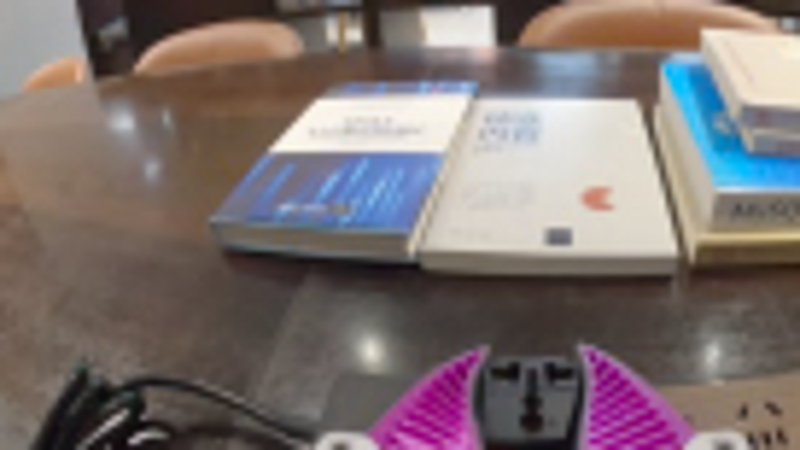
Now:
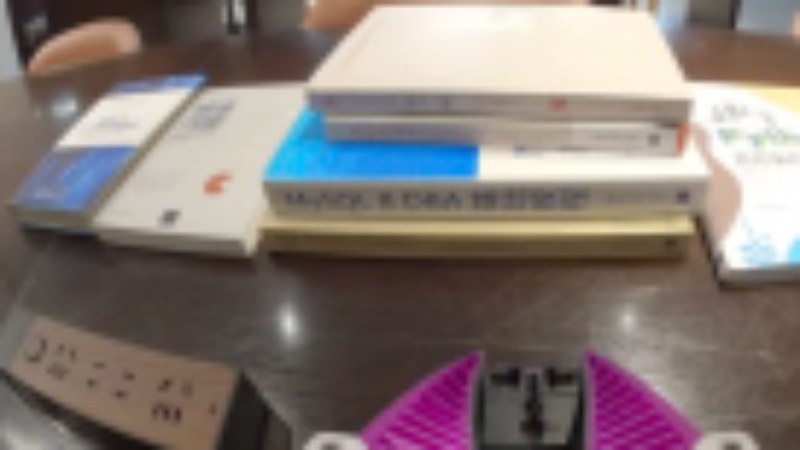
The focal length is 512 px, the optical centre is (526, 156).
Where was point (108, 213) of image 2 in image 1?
[442, 234]
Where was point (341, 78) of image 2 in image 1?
[765, 95]
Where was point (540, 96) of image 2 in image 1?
out of view
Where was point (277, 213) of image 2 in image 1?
[716, 225]
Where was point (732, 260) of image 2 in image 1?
out of view
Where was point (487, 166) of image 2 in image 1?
out of view
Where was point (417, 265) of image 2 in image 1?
out of view
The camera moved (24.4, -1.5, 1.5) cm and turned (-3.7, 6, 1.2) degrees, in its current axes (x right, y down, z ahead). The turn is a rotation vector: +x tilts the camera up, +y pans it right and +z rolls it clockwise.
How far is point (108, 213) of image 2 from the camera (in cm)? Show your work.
Same point in image 1: (442, 234)
Lens distortion: too large to triangulate
Estimated depth ≈ 29.9 cm
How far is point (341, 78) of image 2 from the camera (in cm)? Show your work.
Same point in image 1: (765, 95)
Lens distortion: too large to triangulate
Estimated depth ≈ 31.0 cm
